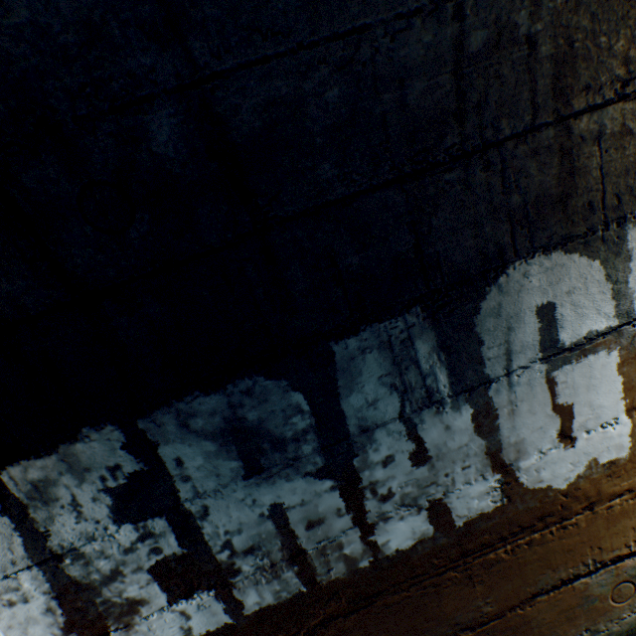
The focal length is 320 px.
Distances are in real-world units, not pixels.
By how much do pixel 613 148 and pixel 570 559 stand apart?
1.46 meters

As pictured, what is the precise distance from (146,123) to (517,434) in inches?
54.0

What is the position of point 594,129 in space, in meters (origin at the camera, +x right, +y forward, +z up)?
(0.76, 0.88, 0.52)

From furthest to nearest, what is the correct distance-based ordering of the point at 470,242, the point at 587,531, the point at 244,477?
the point at 587,531, the point at 244,477, the point at 470,242

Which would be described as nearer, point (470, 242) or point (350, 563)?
point (470, 242)

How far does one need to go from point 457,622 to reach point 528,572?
1.08ft

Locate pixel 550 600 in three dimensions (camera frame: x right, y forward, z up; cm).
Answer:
(92, 126, -112)

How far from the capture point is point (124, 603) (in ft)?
3.33

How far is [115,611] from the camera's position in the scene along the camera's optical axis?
40.0 inches

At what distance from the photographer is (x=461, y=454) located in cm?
106

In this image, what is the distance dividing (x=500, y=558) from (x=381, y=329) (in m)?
1.02

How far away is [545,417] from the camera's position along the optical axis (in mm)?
1073

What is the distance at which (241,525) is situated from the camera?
101cm

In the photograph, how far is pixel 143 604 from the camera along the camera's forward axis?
1023mm

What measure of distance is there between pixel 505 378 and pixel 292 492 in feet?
2.53

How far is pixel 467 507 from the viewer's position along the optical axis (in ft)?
3.64

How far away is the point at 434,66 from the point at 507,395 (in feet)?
3.13

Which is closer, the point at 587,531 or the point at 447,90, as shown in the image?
the point at 447,90

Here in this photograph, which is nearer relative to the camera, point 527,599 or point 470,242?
point 470,242

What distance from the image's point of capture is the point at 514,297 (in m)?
0.97

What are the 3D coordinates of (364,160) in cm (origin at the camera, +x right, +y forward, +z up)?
(12, 80, 40)

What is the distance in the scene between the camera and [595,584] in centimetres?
127

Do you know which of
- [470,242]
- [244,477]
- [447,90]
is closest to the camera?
[447,90]
